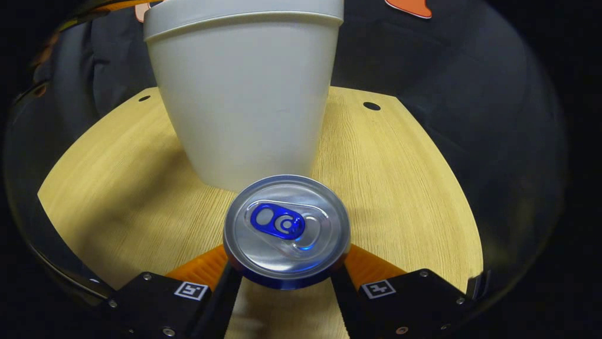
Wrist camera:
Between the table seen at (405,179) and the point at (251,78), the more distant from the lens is the table seen at (405,179).
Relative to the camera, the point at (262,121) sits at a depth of 0.154 meters.
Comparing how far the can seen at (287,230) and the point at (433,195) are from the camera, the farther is the point at (433,195).
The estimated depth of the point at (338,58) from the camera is 0.475 meters.
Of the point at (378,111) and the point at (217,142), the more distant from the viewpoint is the point at (378,111).
